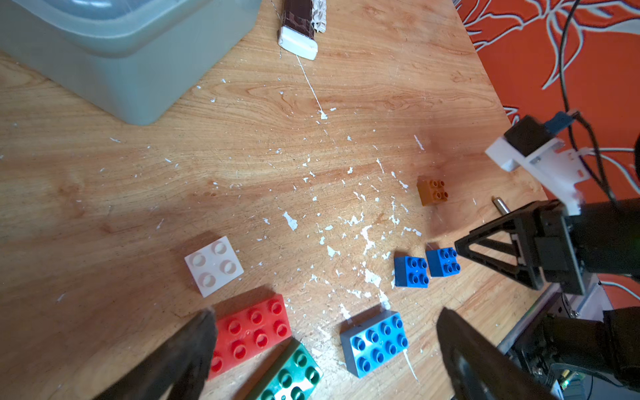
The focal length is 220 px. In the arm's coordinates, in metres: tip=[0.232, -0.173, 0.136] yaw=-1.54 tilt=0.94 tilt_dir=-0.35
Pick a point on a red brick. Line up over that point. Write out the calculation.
Red brick: at (250, 334)
Going straight down, the gripper lands at: (266, 305)
Gap right in the image ≈ -0.010 m
Gap up in the image ≈ -0.019 m
Image right, in the arm's axes = (cos(yaw), sin(yaw)) = (cos(-1.54), sin(-1.54)) = (0.031, -1.000)
Image up, in the arm's axes = (-sin(yaw), cos(yaw)) = (1.000, 0.031)
Move = gap right · image right + gap up · image up = -0.010 · (0.031, -1.000) + (-0.019) · (1.000, 0.031) = (-0.019, 0.009) m
Target = tip + move = (0.232, -0.173) + (-0.019, 0.009) = (0.213, -0.164) m
Distance to move = √((-0.019)² + 0.009²) = 0.021 m
Already lined up (within 0.02 m)? 0.021 ≥ 0.02, so no
